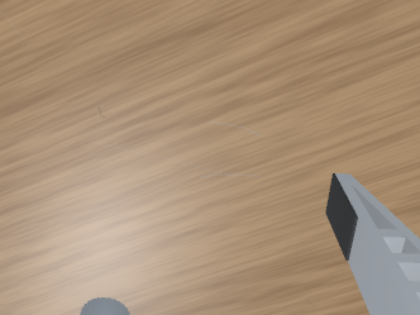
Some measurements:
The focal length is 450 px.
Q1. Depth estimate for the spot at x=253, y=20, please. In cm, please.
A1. 17.7

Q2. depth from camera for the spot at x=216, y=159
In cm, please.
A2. 20.8

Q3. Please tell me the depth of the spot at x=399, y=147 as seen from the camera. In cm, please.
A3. 20.6

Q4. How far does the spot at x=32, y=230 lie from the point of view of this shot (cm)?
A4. 22.7

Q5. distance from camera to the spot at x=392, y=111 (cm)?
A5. 19.7

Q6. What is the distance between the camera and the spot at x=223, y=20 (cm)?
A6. 17.7

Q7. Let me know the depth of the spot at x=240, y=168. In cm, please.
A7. 21.1

